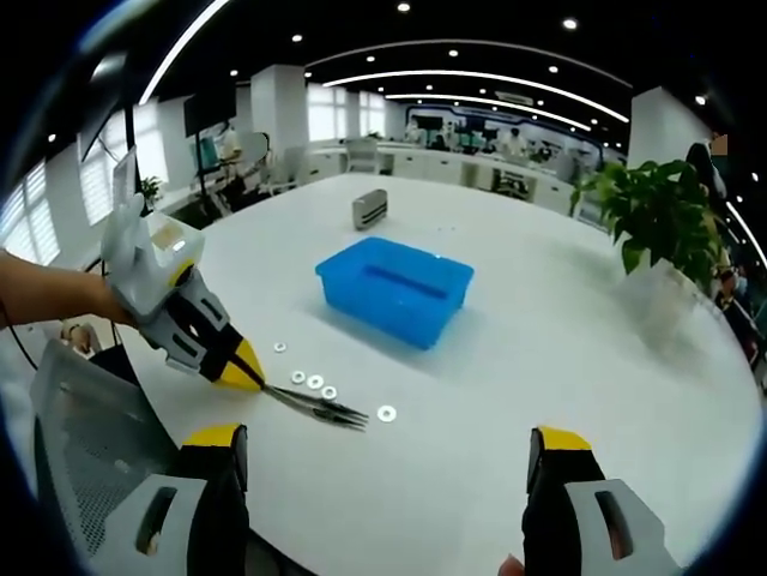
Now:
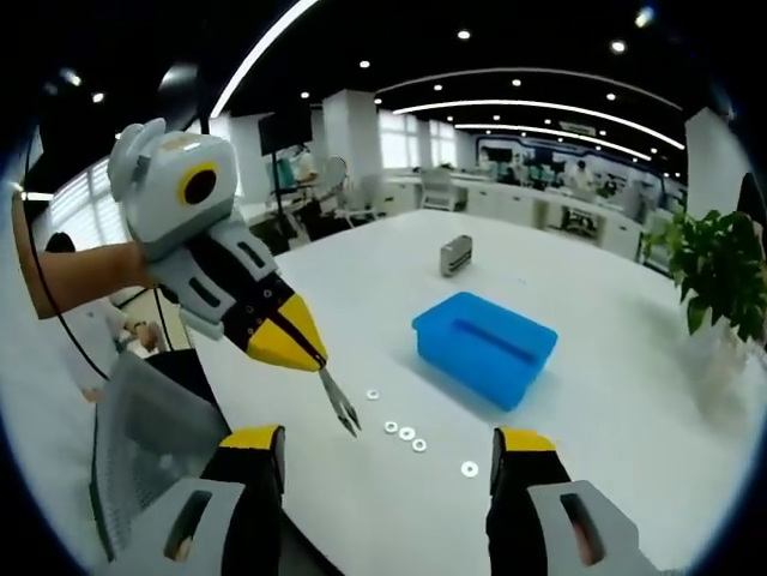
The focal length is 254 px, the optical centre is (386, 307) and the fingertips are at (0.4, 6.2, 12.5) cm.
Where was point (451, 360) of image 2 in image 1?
[359, 304]
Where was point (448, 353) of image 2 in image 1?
[357, 297]
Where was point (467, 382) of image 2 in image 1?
[378, 323]
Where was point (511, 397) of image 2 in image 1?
[427, 336]
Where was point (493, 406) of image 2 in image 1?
[409, 346]
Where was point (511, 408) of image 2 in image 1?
[428, 347]
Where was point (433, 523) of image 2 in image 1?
[353, 477]
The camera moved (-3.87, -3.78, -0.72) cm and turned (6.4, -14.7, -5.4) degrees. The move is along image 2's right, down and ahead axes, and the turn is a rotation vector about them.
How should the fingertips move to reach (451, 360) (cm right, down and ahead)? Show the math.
Match in image 1: (359, 304)
Lens distortion: too large to triangulate
Depth by eye ≈ 29.8 cm
Right of the camera ≈ 7.9 cm
Down from the camera ≈ 6.4 cm
Offset = (right, down, depth) - fingertips = (7.9, 6.4, 29.8) - (0.4, 6.2, 12.5) = (7.5, 0.2, 17.3) cm
Between the fingers? no
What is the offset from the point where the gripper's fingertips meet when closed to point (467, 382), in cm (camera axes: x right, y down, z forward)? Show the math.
Match in image 1: (378, 323)
Lens distortion: too large to triangulate
Depth by eye ≈ 28.9 cm
Right of the camera ≈ 9.9 cm
Down from the camera ≈ 9.1 cm
Offset = (right, down, depth) - fingertips = (9.9, 9.1, 28.9) - (0.4, 6.2, 12.5) = (9.5, 2.9, 16.4) cm
Between the fingers? no
